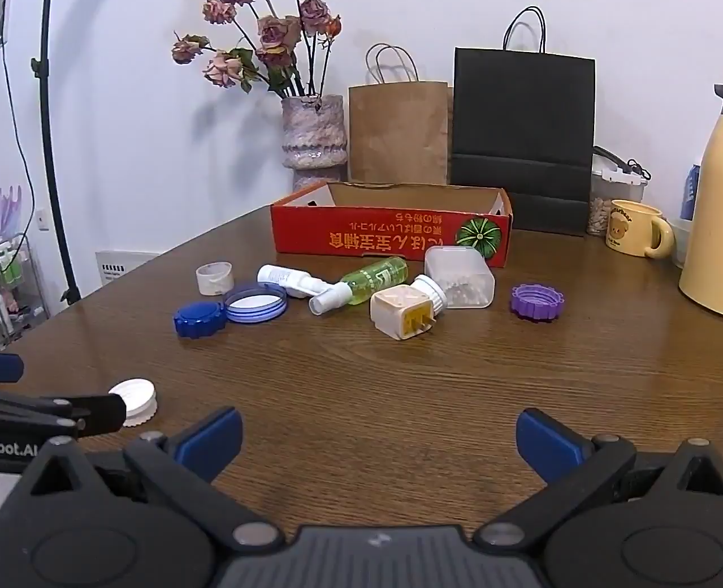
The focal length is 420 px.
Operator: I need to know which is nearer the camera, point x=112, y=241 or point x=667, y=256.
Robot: point x=667, y=256
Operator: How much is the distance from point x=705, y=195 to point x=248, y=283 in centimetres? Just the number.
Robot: 58.9
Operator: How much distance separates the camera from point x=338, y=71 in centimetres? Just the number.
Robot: 82.0
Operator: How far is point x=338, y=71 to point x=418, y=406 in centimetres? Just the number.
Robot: 78.1
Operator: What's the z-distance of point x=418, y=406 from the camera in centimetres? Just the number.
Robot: 28.3
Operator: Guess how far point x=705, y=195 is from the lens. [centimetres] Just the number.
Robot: 38.5
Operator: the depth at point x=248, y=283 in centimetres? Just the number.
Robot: 49.9
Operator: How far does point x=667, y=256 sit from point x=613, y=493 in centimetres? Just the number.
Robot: 65.0
